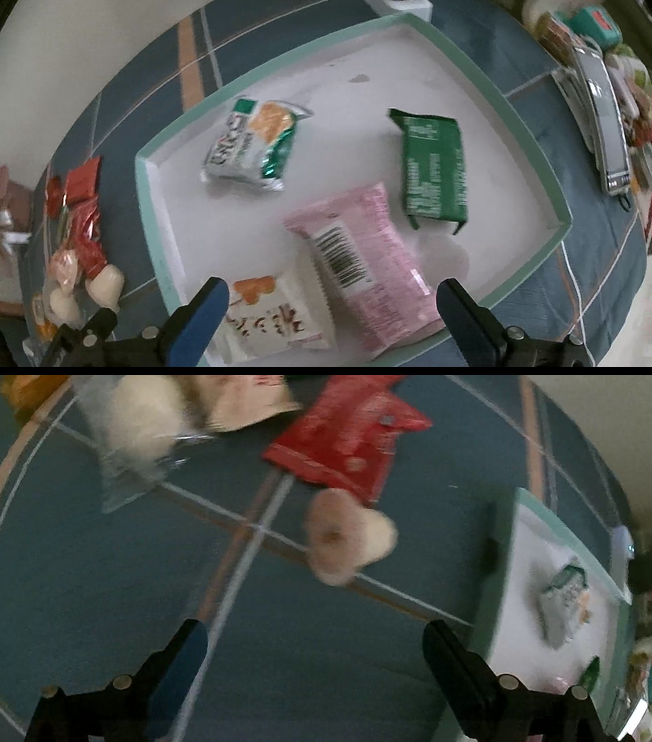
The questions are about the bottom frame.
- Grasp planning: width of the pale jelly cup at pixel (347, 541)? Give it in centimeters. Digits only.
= 4.4
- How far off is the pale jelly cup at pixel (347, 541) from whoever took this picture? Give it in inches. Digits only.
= 5.0
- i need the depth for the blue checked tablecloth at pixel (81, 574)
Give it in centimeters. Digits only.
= 12.7
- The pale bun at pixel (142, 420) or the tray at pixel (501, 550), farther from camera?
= tray
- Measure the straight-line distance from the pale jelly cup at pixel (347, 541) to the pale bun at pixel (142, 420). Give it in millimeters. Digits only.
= 120
